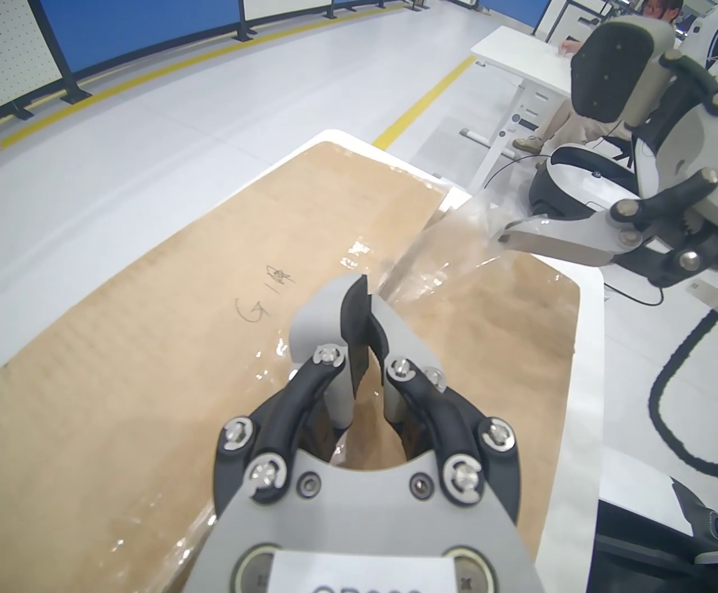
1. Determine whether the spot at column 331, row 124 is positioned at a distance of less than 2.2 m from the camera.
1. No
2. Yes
2.
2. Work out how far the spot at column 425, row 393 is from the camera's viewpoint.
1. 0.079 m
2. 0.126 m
1.
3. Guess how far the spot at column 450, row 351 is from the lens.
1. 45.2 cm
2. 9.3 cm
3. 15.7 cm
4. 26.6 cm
3.
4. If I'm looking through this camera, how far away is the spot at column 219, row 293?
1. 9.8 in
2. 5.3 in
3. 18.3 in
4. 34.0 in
2.
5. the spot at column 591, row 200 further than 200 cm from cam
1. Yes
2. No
2.
